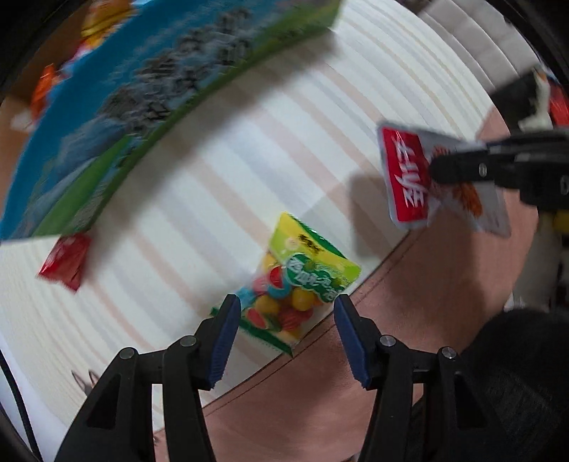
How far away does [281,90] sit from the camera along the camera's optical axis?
17.9cm

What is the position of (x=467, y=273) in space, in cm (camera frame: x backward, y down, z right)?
(-21.7, 4.8, 24.8)

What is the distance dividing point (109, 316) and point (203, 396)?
15.3cm

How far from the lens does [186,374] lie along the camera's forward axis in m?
0.056

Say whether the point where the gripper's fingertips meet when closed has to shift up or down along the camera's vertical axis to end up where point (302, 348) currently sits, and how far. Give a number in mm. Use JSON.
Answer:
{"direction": "down", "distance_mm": 78}

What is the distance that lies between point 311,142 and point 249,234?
0.101m

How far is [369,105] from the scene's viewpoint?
18.7 centimetres

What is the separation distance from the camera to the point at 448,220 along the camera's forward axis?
207 millimetres

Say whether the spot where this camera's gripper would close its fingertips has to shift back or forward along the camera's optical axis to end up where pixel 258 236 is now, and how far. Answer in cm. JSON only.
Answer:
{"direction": "forward", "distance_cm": 6.0}

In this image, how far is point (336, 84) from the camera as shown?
0.183 m

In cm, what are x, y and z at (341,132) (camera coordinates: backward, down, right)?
(-18.8, -10.2, 5.4)

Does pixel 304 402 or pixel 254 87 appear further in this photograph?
pixel 304 402

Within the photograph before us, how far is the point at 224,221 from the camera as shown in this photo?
0.613ft

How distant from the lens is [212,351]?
7.3 cm

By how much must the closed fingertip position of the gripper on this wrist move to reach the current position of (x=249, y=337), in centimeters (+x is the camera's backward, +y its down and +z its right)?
(-6.8, 6.3, -3.5)

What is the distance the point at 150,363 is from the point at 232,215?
0.469 feet

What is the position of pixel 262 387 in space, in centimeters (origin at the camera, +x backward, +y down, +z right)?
(-20.7, 17.0, -2.6)

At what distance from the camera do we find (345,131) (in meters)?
0.188

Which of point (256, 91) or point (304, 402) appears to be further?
point (304, 402)

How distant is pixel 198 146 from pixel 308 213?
0.393ft

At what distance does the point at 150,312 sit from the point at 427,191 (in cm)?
26.6

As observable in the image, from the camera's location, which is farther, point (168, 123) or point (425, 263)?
point (425, 263)

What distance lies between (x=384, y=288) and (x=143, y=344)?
27.8cm

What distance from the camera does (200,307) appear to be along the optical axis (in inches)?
7.57

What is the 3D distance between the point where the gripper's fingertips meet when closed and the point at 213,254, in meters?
0.089
